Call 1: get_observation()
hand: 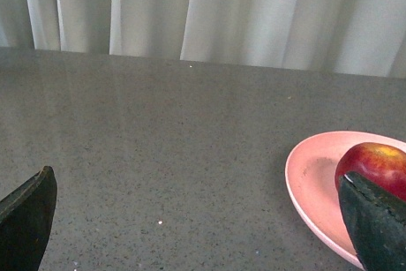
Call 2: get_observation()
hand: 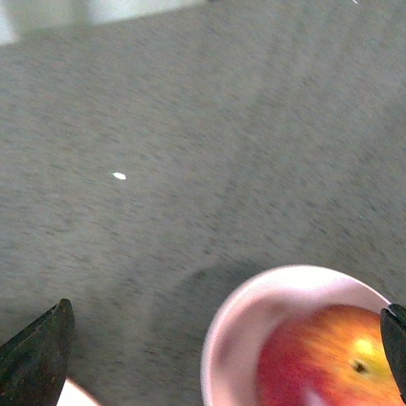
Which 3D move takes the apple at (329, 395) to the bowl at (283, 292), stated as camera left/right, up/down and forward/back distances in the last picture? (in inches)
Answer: left by 0.1in; up by 1.3in; forward by 2.8in
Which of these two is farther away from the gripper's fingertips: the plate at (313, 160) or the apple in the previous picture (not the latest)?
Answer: the plate
